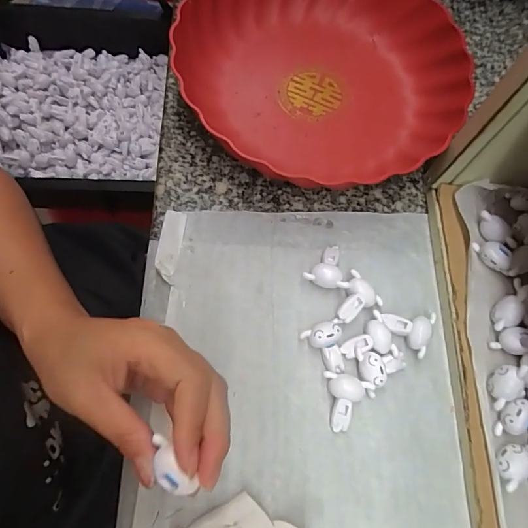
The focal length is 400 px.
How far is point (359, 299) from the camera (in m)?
0.28
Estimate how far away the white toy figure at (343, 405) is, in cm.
26.7
